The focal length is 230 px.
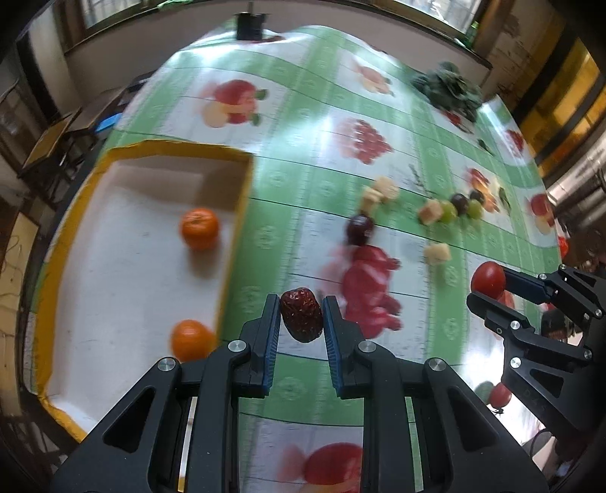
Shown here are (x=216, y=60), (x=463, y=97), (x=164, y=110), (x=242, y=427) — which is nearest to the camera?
(x=242, y=427)

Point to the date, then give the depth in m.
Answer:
(301, 319), 0.108 m

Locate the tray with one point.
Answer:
(235, 227)

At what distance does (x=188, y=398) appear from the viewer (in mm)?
63

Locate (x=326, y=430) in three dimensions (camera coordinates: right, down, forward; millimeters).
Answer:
(22, 152, 150)

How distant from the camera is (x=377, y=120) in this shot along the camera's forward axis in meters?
0.304

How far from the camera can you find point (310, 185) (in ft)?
0.786

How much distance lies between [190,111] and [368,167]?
23.6 centimetres

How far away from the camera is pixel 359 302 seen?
0.646 ft

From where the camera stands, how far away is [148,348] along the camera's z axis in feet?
0.510

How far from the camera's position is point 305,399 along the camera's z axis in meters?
0.160

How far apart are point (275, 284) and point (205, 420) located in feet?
0.496

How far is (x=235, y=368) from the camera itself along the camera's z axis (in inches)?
2.76

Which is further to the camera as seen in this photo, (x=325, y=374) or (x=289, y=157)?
(x=289, y=157)

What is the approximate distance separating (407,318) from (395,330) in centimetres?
1.7

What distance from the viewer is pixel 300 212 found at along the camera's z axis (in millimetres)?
226

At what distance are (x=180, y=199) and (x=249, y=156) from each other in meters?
0.085

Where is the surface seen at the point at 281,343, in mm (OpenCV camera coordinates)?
(-15, 76, 177)

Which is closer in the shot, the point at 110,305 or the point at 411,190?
the point at 110,305
